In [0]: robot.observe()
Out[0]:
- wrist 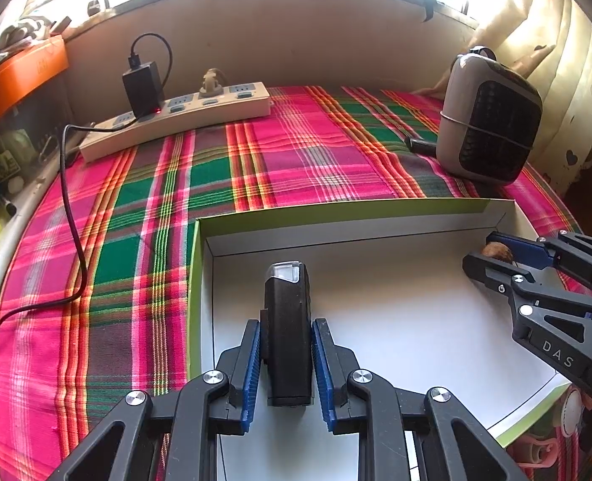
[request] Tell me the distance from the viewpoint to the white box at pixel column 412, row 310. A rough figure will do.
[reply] approx. 14 cm
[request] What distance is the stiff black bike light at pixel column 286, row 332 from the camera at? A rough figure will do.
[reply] approx. 10 cm
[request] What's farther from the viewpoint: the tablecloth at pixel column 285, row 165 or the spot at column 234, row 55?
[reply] the spot at column 234, row 55
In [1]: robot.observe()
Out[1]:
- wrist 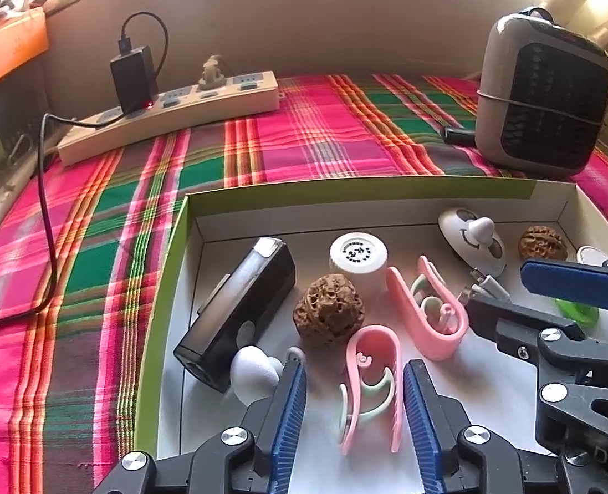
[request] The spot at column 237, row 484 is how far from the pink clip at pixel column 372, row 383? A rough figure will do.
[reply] approx. 7 cm
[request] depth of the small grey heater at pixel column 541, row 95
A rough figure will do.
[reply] approx. 19 cm
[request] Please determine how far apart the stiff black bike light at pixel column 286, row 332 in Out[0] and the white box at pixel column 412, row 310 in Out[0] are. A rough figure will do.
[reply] approx. 8 cm
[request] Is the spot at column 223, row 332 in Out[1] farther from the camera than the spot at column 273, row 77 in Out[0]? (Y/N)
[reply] N
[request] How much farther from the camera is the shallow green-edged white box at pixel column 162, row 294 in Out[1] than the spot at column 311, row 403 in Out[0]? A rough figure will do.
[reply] 3 cm
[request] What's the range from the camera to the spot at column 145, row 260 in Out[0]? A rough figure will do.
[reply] approx. 16 cm
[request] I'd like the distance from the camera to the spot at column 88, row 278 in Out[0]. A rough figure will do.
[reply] approx. 14 cm
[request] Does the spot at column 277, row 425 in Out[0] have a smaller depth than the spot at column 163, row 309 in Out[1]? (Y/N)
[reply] Y
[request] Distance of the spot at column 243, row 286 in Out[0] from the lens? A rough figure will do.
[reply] approx. 14 cm
